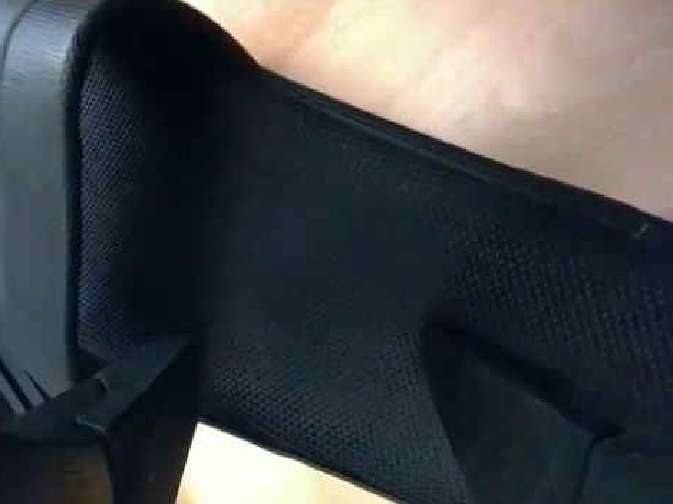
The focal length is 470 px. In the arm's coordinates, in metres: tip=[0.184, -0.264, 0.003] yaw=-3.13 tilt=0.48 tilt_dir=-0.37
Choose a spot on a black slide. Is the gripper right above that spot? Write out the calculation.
Black slide: at (325, 259)
Where the gripper would land: (328, 343)
Error right in the image: about 0.000 m
Error up in the image: about 0.020 m
Image right, in the arm's axes = (cos(yaw), sin(yaw)) = (cos(-3.13), sin(-3.13)) = (-1.000, -0.012)
Image up, in the arm's axes = (-sin(yaw), cos(yaw)) = (0.012, -1.000)
Move = error right * image right + error up * image up = 0.000 * (-1.000, -0.012) + 0.020 * (0.012, -1.000) = (0.000, -0.020) m
Target = tip + move = (0.184, -0.264) + (0.000, -0.020) = (0.184, -0.284) m
Distance to move = sqrt(0.000^2 + (-0.020)^2) = 0.02000 m
Lined up (within 0.02 m)? 0.02000 >= 0.02, so no
